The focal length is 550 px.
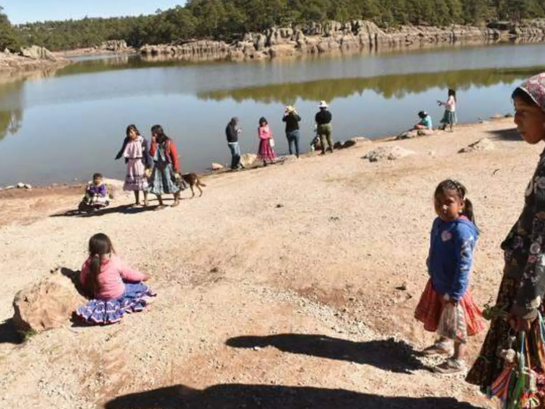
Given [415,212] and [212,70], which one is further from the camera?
[212,70]

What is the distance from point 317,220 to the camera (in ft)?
28.8

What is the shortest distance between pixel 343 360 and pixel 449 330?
38.6 inches

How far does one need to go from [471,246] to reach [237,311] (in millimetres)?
2689

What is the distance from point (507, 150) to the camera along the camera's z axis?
12753mm

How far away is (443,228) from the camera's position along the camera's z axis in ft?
13.5

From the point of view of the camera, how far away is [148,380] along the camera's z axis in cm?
480

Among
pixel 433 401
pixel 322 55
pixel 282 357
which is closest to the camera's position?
pixel 433 401

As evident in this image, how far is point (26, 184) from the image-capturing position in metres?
17.3

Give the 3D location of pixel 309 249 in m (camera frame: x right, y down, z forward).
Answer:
(0.50, 0.61, 7.47)

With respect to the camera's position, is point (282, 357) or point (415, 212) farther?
point (415, 212)

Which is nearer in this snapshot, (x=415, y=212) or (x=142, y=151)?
(x=415, y=212)

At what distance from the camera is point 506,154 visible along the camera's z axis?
12345mm

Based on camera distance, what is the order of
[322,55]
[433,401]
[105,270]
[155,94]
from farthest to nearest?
[322,55], [155,94], [105,270], [433,401]

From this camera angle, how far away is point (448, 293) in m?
4.14

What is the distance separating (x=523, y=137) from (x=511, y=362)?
3.98ft

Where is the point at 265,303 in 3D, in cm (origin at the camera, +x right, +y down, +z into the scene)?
(-7, 107, 598)

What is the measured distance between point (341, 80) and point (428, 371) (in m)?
37.4

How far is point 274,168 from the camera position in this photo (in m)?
14.6

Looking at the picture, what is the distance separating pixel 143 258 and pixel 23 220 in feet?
15.3

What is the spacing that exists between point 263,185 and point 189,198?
1.62m

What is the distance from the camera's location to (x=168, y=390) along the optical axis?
462 cm

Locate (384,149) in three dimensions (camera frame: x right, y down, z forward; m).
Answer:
(2.74, -1.34, 13.47)
